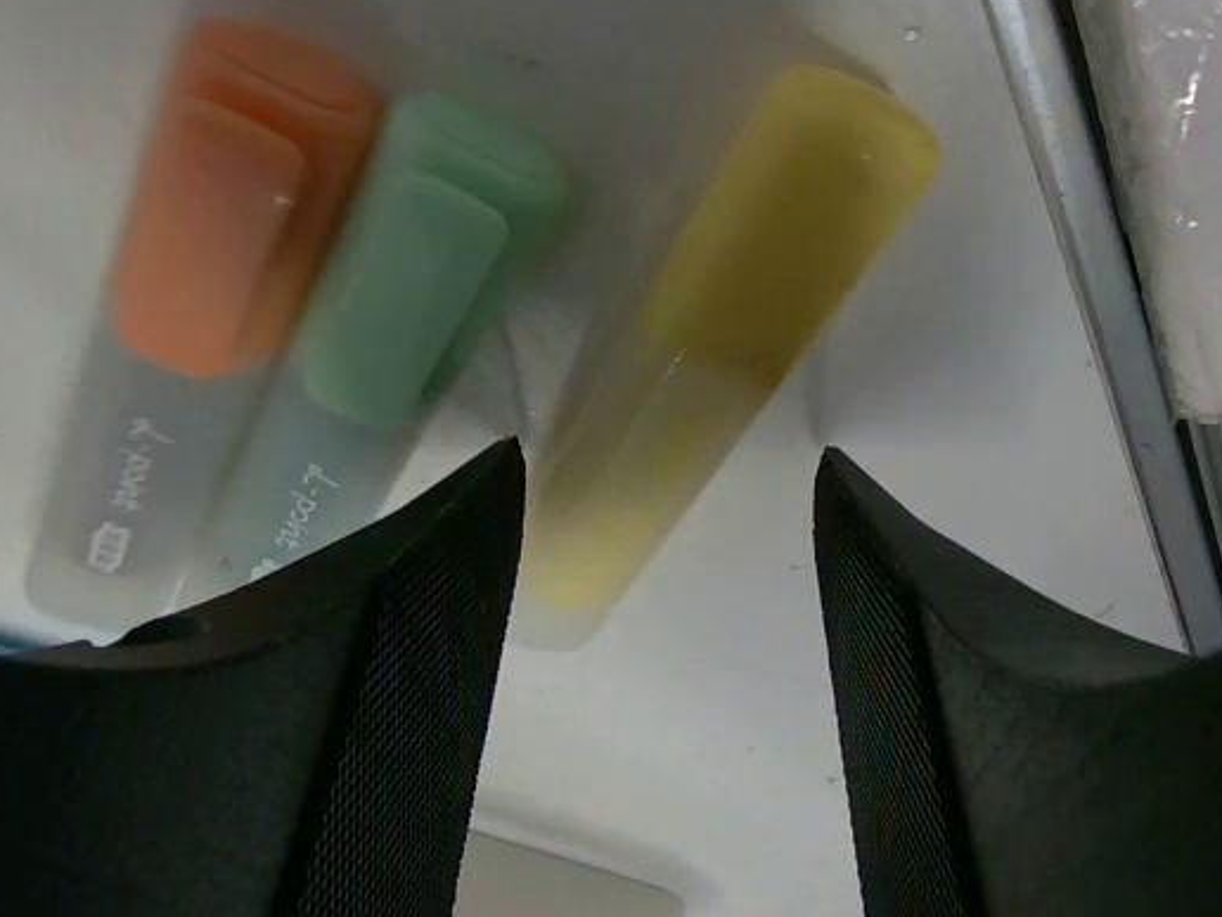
Q: Is the yellow highlighter at (825, 171) thinner than 50 millimetres in width? Return a boolean.
A: true
Q: To bring the orange highlighter at (266, 124) to the yellow highlighter at (825, 171), should the robot move it toward the left or the right side of the image?
A: right
Q: For a robot that picked up the yellow highlighter at (825, 171), which way would it carry it to reach the green highlighter at (460, 204), left or right in the frame?
A: left
